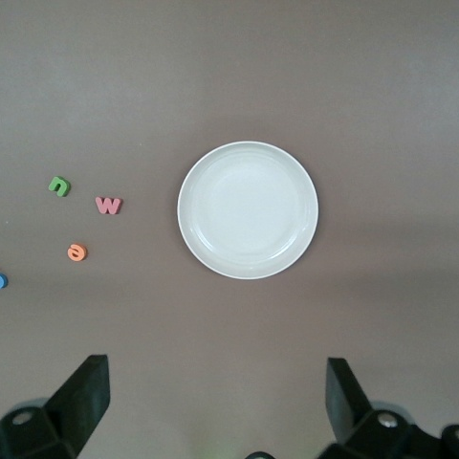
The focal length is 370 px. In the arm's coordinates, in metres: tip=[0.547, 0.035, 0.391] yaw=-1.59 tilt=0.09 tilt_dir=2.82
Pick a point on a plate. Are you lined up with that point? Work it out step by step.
Plate: pixel (248, 198)
Where the gripper would land: (242, 217)
Offset right in the image ≈ 0.008 m
Offset up in the image ≈ 0.028 m
Image right, in the arm's axes = (cos(yaw), sin(yaw)) = (cos(-1.59), sin(-1.59)) = (-0.019, -1.000)
Image up, in the arm's axes = (-sin(yaw), cos(yaw)) = (1.000, -0.019)
Move = offset right × image right + offset up × image up = 0.008 × (-0.019, -1.000) + 0.028 × (1.000, -0.019) = (0.028, -0.009) m
Target = tip + move = (0.547, 0.035) + (0.028, -0.009) = (0.575, 0.026) m
Length of the move = √(0.028² + (-0.009)²) = 0.029 m
Lined up (within 0.02 m)? 0.029 ≥ 0.02, so no
